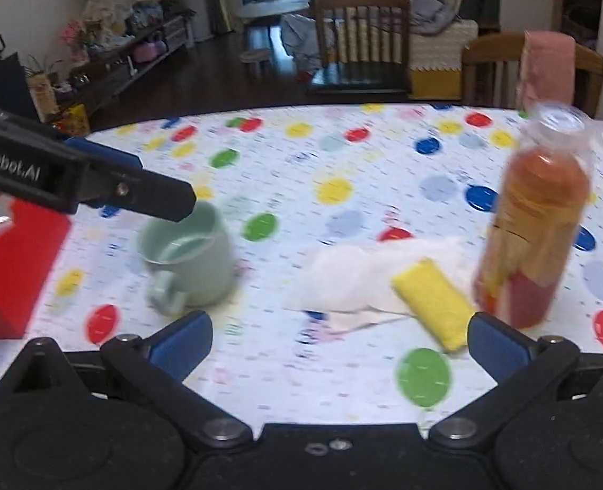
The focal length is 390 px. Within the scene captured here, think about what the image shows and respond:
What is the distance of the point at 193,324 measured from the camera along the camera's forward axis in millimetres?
120

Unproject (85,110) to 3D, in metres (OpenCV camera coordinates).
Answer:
(-1.575, -0.923, 2.409)

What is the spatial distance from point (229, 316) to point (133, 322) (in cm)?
10.7

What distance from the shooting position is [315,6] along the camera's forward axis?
159.6 cm

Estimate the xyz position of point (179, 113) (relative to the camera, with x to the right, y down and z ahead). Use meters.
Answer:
(-0.900, -0.937, 2.656)

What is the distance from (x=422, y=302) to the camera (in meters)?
0.322

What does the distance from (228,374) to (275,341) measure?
51mm

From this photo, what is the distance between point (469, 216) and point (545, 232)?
19.3 centimetres

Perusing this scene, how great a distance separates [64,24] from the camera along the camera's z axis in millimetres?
2463

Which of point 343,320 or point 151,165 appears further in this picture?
point 151,165

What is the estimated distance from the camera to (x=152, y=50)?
3361mm

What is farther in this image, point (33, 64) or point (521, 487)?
point (33, 64)

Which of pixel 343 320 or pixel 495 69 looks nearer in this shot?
pixel 343 320

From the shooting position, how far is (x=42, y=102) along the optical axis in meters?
2.141

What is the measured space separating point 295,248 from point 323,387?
0.162 m

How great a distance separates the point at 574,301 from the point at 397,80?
1423 mm

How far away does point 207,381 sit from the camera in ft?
1.041

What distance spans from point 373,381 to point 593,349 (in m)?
0.196

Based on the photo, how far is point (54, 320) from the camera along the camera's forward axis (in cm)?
39.1

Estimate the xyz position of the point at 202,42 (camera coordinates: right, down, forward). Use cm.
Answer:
(-125.3, -241.2, 421.8)

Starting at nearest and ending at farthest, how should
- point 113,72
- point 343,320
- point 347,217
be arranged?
point 343,320 < point 347,217 < point 113,72

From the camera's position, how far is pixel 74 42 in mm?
2574

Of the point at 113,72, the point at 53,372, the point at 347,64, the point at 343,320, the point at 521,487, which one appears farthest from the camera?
the point at 113,72
